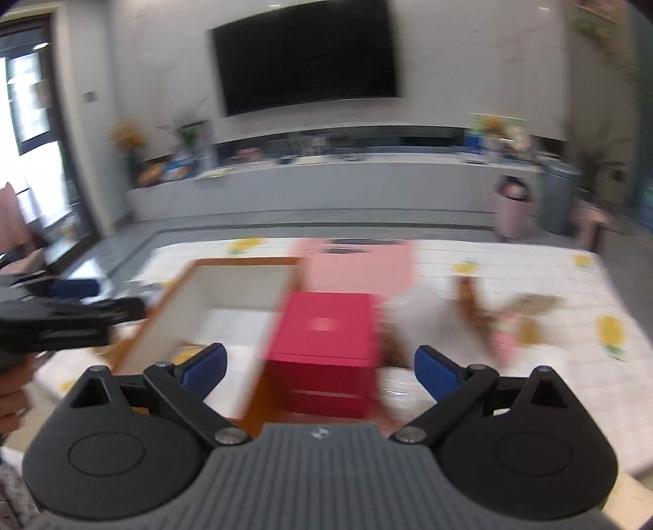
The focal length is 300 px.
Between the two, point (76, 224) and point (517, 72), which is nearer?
point (517, 72)

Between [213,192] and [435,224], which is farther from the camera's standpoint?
[213,192]

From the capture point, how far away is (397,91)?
1493mm

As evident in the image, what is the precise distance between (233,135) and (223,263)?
180.2 centimetres

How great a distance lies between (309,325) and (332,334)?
3.0 cm

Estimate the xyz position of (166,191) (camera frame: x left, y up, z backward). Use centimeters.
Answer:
(116.7, 62.2, -203.0)

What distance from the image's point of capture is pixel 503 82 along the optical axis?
4.409 ft

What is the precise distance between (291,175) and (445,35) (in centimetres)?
131.3

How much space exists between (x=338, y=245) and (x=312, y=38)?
147.0 centimetres

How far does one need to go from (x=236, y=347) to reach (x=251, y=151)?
6.067ft

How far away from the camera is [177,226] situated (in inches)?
78.75

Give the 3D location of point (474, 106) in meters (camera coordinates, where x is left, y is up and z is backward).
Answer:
(-0.928, 1.021, -1.498)

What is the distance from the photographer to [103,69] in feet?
5.373

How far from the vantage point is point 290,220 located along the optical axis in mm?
1808

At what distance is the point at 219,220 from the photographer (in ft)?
6.479

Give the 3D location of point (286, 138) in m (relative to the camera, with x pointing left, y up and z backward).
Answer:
(0.237, 0.909, -1.901)

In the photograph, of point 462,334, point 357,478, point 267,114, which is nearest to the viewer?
point 357,478

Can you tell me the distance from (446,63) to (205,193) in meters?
1.788

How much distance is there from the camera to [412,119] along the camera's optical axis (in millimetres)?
1657

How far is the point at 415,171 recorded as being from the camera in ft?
5.274

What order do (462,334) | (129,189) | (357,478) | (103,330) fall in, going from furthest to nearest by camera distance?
(129,189) → (462,334) → (103,330) → (357,478)

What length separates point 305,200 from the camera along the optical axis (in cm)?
186.3

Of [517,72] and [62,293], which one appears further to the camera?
[517,72]
